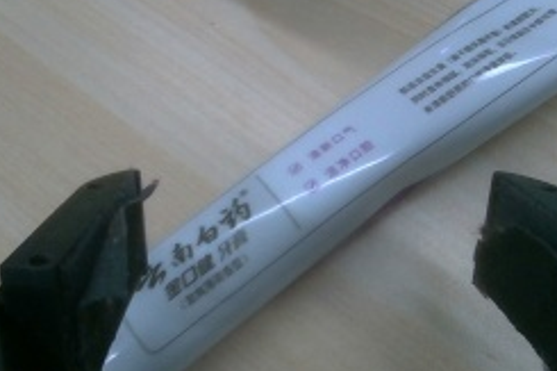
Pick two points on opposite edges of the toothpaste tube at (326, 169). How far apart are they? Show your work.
Actual size ≈ 2.8 cm
Edge pixels: (301, 134), (365, 222)
Size in the image = √((365 − 301)² + (222 − 134)²) = 109 px
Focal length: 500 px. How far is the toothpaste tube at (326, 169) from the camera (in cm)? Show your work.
Distance from the camera = focal length × actual size / size in the image = 500 × 2.8 / 109 = 12.8 cm
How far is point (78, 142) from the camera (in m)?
0.17
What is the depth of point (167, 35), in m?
0.18
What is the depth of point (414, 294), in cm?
13.5
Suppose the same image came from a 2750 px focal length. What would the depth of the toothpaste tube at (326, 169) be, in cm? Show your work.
Distance from the camera = focal length × actual size / size in the image = 2750 × 2.8 / 109 = 70.6 cm
